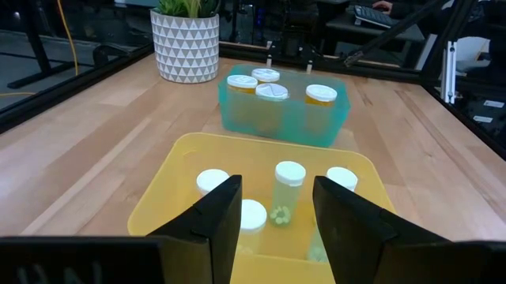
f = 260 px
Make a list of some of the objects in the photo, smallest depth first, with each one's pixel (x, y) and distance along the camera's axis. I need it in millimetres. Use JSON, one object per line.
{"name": "clear bottle with white cap", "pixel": [254, 214], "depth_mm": 185}
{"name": "clear bottle with white cap", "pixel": [208, 180], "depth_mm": 209}
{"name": "clear bottle with white cap", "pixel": [289, 175], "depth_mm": 222}
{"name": "yellow plastic bin", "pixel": [281, 255], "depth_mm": 229}
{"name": "teal plastic bin", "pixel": [292, 120], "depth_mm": 364}
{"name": "clear bottle with white cap", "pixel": [319, 95], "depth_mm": 366}
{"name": "clear bottle with white cap", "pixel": [268, 120], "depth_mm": 373}
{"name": "clear bottle with white cap", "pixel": [245, 84], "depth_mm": 377}
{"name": "clear bottle with white cap", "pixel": [263, 76], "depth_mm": 418}
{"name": "white patterned plant pot", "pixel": [186, 50], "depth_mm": 487}
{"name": "black keyboard", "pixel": [364, 13], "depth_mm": 975}

